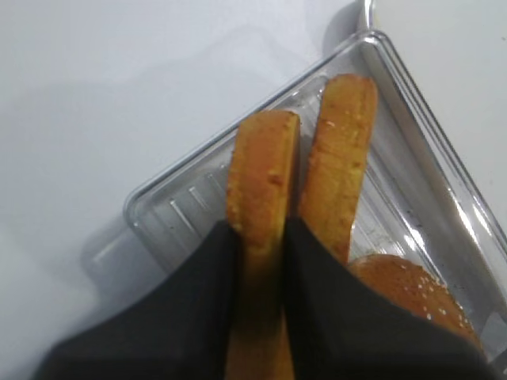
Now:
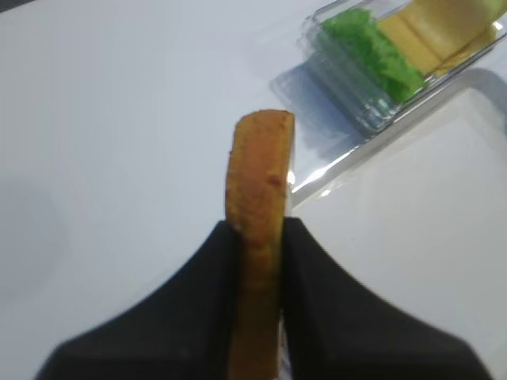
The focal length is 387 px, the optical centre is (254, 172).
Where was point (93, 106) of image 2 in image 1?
out of view
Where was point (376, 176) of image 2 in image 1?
out of view
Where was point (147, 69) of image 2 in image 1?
out of view
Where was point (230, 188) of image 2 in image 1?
moved
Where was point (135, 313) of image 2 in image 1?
on the gripper
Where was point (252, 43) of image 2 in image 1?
out of view
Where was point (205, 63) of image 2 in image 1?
out of view
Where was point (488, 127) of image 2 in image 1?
out of view
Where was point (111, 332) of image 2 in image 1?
on the gripper
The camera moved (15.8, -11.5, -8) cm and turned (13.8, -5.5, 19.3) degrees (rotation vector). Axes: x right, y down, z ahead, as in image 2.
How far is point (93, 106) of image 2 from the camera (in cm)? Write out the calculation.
Same point in image 1: out of view, so can't triangulate
Depth ≈ 34.9 cm
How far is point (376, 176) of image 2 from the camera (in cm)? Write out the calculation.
Same point in image 1: out of view, so can't triangulate
Depth ≈ 34.8 cm
